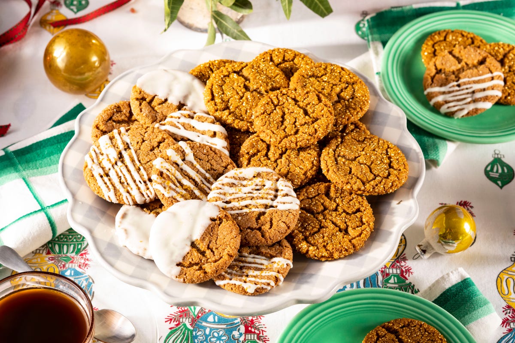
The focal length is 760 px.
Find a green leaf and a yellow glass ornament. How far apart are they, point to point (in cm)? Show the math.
Green leaf: pixel (228, 26), depth ≈ 73.5 cm
Yellow glass ornament: pixel (77, 61), depth ≈ 71.8 cm
Offset in the image plane ≈ 14.7 cm
Depth offset = 73.5 − 71.8 = 1.7 cm
Straight-line distance = √(offset in the image plane² + depth offset²) = √(14.7² + 1.7²) = 14.8 cm
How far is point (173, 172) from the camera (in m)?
0.60
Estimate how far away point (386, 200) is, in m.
0.63
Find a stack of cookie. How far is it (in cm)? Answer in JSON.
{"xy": [241, 166], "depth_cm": 63.0}
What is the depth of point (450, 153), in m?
0.73
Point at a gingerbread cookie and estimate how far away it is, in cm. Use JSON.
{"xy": [257, 204], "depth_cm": 59.9}
